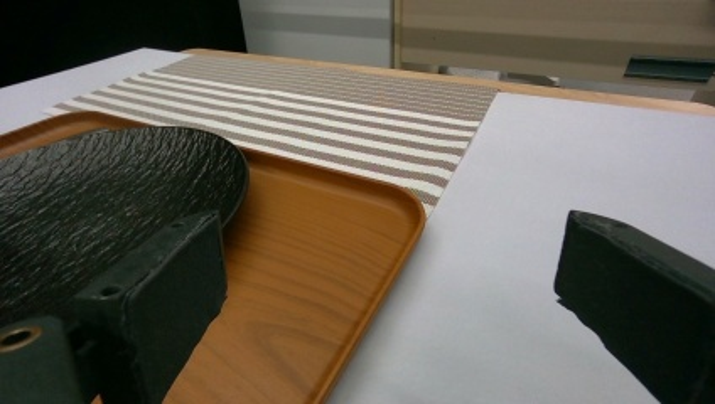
Relative to the camera, the brown-and-white striped placemat @ (338, 101) sits at a depth of 15.1 inches.
From the lens, the orange-brown wooden tray @ (338, 253) is about 7.9 inches away.
The distance from the camera to point (198, 86) comes out to 17.7 inches.
